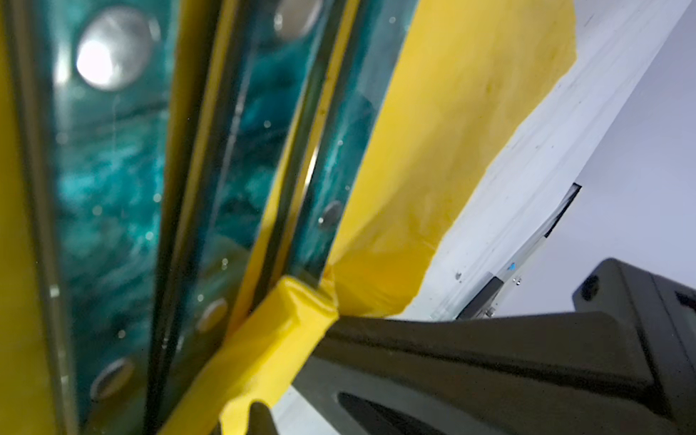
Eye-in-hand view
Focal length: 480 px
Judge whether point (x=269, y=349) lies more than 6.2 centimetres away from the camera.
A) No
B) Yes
B
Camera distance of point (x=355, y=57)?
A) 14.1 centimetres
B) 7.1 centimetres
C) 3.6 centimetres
B
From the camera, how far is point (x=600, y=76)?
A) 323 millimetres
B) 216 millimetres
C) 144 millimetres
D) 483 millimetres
A
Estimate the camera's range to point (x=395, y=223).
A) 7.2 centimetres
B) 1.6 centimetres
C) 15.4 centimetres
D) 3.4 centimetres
C
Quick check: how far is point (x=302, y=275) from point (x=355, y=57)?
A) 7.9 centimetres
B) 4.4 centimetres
B
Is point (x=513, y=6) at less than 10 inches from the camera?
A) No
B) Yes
B
